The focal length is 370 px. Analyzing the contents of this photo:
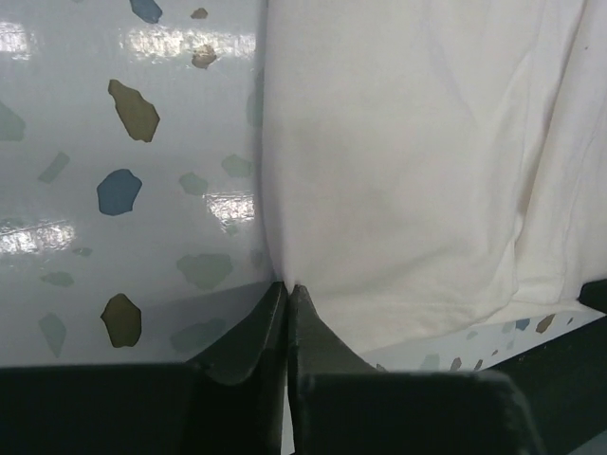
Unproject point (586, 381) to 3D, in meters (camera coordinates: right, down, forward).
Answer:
(0.214, 0.117, 0.283)

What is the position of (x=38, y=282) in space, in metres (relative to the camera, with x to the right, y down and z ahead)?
(-0.085, 0.016, 0.114)

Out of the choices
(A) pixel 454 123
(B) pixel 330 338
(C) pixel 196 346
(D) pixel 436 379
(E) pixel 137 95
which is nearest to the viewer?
(D) pixel 436 379

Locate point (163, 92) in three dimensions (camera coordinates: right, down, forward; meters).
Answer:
(-0.046, -0.044, 0.116)

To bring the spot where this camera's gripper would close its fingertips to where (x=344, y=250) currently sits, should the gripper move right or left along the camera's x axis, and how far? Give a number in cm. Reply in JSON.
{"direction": "right", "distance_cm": 2.3}

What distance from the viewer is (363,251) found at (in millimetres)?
159

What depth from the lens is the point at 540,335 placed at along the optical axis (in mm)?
247

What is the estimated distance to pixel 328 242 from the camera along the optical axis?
15.1cm

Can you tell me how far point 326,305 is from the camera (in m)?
0.16

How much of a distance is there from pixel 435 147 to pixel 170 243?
0.388ft

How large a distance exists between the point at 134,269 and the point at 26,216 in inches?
1.36

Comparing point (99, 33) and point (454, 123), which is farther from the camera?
point (454, 123)

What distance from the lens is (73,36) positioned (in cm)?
10.3

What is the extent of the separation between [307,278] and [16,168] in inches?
4.01

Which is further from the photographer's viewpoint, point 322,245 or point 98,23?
point 322,245

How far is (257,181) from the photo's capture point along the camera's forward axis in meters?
0.14

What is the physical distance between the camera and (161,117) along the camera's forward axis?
11.8 cm

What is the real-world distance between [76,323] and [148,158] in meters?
0.06

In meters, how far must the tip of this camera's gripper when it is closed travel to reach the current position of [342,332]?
0.04

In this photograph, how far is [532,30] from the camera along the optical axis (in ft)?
0.57

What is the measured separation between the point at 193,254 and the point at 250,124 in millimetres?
51

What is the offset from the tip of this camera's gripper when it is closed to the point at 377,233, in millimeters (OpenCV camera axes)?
(38, -23, 12)

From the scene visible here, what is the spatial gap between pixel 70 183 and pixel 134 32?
1.93 inches

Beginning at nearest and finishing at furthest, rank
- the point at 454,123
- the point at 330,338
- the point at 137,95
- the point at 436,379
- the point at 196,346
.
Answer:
the point at 436,379
the point at 330,338
the point at 137,95
the point at 196,346
the point at 454,123

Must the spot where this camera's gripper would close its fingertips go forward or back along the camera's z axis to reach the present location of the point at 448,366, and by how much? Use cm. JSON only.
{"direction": "forward", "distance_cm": 6.3}

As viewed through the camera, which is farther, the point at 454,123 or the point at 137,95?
the point at 454,123

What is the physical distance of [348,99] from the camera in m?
0.14
